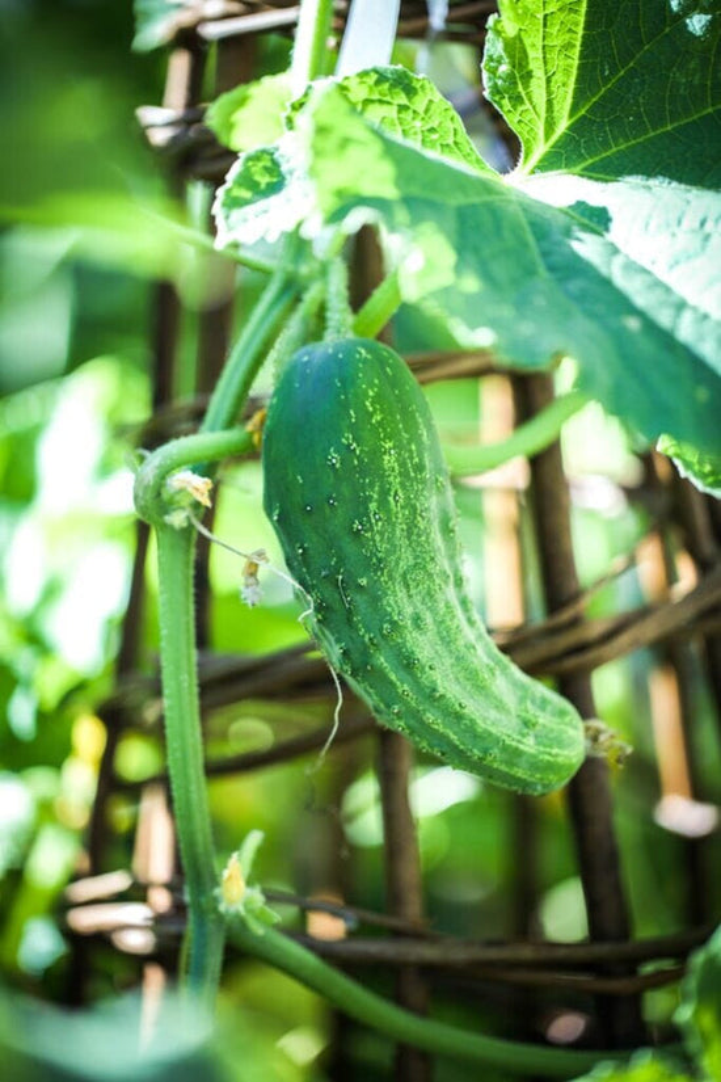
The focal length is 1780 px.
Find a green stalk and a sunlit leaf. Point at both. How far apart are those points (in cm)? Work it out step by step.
Green stalk: pixel (186, 697), depth ≈ 40.9 cm
Sunlit leaf: pixel (251, 113), depth ≈ 44.6 cm
Difference in the image plane ≈ 14.4 cm
Depth difference = 44.6 - 40.9 = 3.7 cm
Distance = sqrt(difference in the image plane^2 + depth difference^2) = sqrt(14.4^2 + 3.7^2) = 14.9 cm
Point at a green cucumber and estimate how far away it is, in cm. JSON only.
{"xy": [400, 567], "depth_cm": 38.1}
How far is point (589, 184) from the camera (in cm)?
40.2
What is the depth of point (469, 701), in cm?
39.4
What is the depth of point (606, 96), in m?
0.403
